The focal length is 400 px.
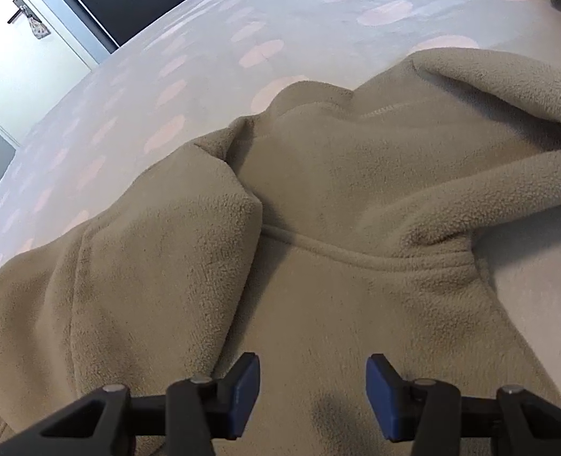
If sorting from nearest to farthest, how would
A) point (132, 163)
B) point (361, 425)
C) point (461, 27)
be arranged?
point (361, 425)
point (461, 27)
point (132, 163)

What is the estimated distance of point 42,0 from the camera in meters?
1.709

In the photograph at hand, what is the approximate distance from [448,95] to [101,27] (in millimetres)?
2371

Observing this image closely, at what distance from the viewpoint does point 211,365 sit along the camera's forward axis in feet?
0.743

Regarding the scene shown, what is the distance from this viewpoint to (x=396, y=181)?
0.752 ft

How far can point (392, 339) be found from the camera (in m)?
0.187

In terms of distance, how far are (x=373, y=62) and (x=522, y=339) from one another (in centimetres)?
32.0

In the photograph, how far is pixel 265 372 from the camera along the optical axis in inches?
8.39

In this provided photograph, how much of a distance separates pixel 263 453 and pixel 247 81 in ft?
1.452

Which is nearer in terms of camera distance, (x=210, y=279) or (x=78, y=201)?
(x=210, y=279)

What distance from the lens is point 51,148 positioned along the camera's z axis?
2.977ft

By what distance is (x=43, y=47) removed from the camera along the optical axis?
1908 mm

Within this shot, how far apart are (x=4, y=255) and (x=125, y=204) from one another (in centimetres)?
55.0

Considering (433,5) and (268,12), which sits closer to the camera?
(433,5)

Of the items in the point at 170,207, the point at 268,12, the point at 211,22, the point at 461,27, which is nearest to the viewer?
the point at 170,207

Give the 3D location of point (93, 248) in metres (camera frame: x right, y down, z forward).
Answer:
(-0.149, 0.013, 0.294)

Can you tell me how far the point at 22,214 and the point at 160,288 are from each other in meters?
0.692

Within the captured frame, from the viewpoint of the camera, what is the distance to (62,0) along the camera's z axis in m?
1.758

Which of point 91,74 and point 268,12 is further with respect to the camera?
point 91,74

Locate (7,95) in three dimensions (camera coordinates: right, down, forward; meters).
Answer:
(-1.753, -0.885, 2.022)

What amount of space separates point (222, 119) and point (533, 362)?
16.13 inches

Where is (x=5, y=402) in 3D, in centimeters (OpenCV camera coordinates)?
(-22.3, 12.9, 24.0)

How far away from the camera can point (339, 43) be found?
0.448 m
